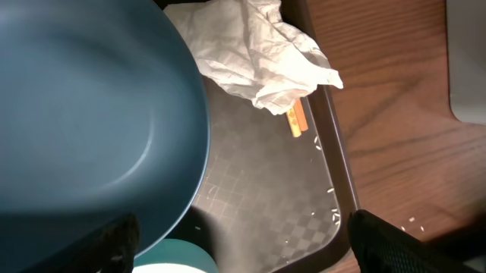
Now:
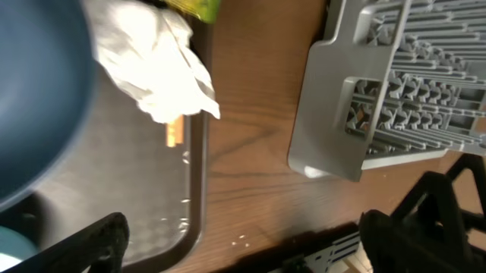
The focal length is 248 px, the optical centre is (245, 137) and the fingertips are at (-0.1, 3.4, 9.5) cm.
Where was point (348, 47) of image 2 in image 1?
out of view
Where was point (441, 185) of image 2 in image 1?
out of view
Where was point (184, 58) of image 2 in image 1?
[281, 34]
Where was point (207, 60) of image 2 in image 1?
[307, 25]
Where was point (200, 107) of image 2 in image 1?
[315, 82]
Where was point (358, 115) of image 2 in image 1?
out of view
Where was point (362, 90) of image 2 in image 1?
out of view
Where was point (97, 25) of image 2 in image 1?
[192, 41]
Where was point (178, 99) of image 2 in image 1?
[290, 82]
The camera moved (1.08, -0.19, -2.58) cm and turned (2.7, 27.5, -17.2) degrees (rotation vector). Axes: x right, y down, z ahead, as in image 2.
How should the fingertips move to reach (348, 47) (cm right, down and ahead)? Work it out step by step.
Same point in image 1: out of view, so can't triangulate
Depth by eye ≈ 25.8 cm
Right of the camera ≈ 10.9 cm
Down from the camera ≈ -9.5 cm
From the fingertips = (right, down, depth) - fingertips = (10.9, -9.5, 25.8) - (-0.1, 3.4, 9.5) = (11.0, -12.9, 16.3) cm
Between the fingers? no
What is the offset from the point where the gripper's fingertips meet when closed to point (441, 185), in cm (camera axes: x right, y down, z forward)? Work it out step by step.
Same point in image 1: out of view, so can't triangulate
Depth by eye ≈ 17.3 cm
Right of the camera ≈ 13.9 cm
Down from the camera ≈ 3.4 cm
From the fingertips = (right, down, depth) - fingertips = (13.9, 3.4, 17.3) - (-0.1, 3.4, 9.5) = (14.0, 0.0, 7.8) cm
Between the fingers? no
